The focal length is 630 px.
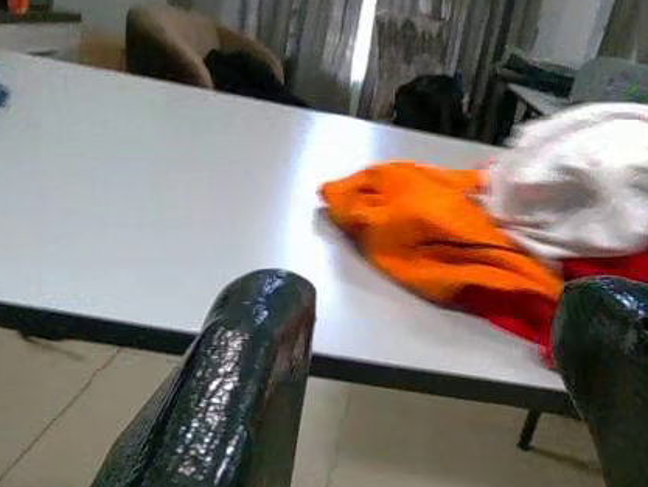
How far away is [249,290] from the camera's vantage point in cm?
8.7

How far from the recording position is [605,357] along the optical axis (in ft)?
0.276

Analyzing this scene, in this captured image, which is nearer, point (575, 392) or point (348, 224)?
point (575, 392)

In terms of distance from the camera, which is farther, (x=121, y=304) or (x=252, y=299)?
(x=121, y=304)

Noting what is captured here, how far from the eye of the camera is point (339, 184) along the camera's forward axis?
1.706ft

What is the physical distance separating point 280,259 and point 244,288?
348mm

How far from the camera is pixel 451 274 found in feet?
1.318

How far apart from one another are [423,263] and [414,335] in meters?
0.075

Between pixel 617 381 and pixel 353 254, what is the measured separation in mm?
382

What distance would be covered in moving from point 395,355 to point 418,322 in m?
0.045

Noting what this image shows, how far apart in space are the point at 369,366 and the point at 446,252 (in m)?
0.119

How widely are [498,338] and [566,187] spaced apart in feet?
0.355

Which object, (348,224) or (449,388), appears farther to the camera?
(348,224)

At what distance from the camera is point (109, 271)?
1.259 ft

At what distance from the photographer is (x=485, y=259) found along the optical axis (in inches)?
15.61

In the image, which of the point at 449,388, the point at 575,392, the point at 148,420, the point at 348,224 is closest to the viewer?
the point at 148,420

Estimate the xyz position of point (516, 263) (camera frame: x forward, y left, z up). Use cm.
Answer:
(38.6, -12.1, -1.3)

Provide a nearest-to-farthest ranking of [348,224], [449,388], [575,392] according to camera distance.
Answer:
[575,392]
[449,388]
[348,224]

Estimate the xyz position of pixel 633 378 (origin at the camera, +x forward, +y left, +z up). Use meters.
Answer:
(0.076, -0.039, -0.017)

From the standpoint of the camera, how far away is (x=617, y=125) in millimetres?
441

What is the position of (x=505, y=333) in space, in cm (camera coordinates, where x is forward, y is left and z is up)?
(38.6, -11.4, -5.7)

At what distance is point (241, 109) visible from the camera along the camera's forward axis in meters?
0.881

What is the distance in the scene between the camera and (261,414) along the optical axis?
0.068m
